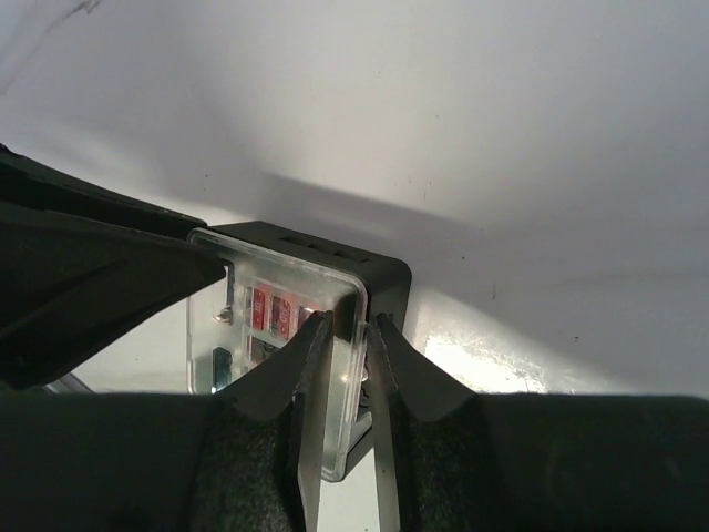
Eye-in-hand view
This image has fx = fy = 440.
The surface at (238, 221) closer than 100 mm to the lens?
Nope.
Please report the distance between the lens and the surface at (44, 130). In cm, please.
Approximately 30.2 cm.
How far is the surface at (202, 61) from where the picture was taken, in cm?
Around 20.9 cm.
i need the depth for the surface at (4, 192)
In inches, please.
About 6.0 in.
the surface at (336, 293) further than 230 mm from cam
Nope.
